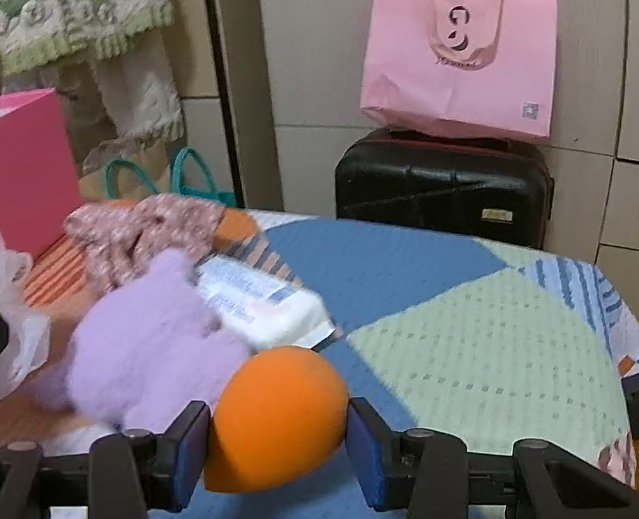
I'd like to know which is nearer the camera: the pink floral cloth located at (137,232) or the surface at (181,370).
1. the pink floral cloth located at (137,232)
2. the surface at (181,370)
2. the surface at (181,370)
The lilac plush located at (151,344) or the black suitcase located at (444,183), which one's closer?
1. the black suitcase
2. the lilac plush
2. the lilac plush
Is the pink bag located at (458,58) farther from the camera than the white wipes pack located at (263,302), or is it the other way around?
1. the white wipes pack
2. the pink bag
2. the pink bag
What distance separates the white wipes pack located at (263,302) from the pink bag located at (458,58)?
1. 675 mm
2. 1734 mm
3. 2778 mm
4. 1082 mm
1. 675 mm
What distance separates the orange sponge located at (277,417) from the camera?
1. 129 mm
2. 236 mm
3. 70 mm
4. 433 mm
1. 129 mm
